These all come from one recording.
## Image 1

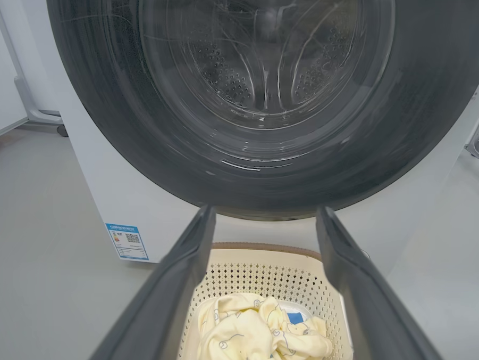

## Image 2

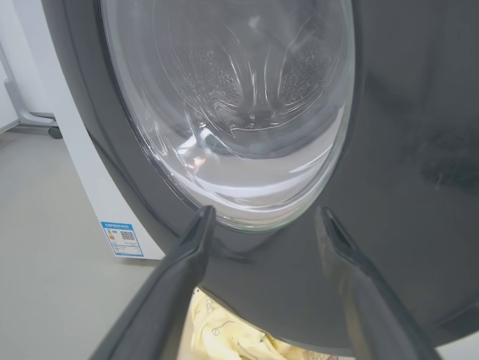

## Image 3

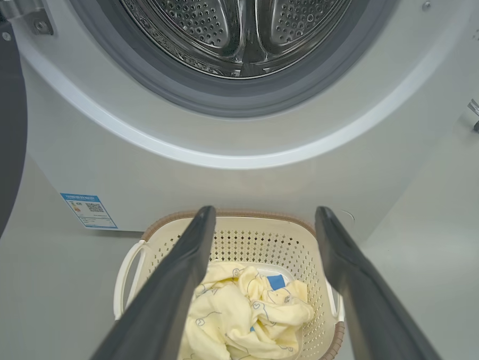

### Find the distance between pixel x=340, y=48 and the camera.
10.6 in.

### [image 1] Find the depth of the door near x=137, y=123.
14.4 in.

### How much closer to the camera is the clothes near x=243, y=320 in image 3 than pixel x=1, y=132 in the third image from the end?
28.2 in.

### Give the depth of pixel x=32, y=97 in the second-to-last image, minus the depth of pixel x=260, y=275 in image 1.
25.4 in.

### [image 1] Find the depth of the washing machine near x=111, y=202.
19.5 in.

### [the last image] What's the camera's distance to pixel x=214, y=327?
13.7 in.

